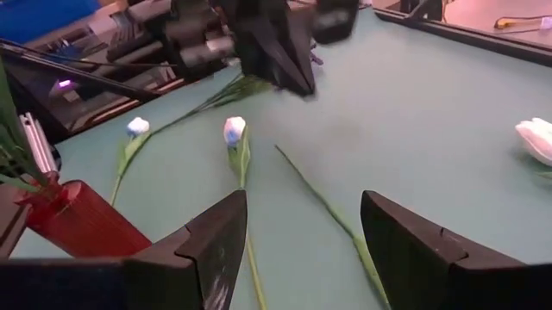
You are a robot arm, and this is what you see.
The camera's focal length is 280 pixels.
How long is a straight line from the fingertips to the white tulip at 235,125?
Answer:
12.2 inches
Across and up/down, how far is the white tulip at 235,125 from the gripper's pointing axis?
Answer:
left 3.0 inches, then down 1.8 inches
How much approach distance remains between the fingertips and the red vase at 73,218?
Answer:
3.9 inches
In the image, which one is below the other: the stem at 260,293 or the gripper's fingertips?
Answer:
the stem at 260,293
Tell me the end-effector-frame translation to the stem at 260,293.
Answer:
left 1.1 inches, then down 5.5 inches, then forward 3.4 inches
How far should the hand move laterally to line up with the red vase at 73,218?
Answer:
left 7.1 inches
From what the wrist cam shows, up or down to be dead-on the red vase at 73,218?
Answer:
down
